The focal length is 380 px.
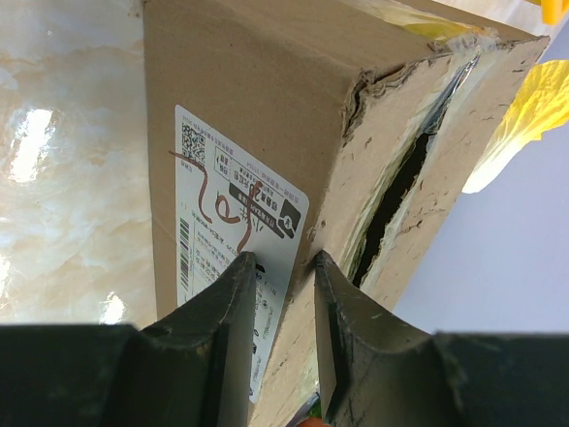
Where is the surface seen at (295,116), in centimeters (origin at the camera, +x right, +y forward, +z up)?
(0.3, 10.6, 2.7)

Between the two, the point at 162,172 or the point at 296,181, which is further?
the point at 162,172

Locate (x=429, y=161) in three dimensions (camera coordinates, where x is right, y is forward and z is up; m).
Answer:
(0.068, 0.176, 0.024)

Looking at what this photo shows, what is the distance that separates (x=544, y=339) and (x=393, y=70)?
81 mm

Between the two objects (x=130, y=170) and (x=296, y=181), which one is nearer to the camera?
(x=296, y=181)

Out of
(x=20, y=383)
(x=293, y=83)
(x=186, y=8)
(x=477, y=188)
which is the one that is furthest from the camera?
(x=477, y=188)

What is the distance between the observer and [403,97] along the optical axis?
11.3 cm

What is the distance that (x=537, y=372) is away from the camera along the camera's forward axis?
0.031m

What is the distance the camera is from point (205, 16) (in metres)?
0.119

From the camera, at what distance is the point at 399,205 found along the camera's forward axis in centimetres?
18.3

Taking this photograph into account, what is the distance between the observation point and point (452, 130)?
0.172 meters

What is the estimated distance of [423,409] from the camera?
0.121 ft

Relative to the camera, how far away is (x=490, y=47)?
5.75 inches

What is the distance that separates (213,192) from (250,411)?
118 mm

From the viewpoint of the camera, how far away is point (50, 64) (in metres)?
0.133

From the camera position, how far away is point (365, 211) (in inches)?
5.93

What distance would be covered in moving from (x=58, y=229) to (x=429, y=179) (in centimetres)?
18.2

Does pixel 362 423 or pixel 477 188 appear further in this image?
pixel 477 188

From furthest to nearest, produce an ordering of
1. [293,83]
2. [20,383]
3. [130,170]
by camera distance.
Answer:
[130,170] → [293,83] → [20,383]

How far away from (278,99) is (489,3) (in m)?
0.378

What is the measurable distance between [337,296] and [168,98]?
10.6 cm

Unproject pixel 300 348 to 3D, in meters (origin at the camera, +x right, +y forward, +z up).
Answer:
(0.008, 0.189, -0.067)

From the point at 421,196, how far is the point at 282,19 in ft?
0.410
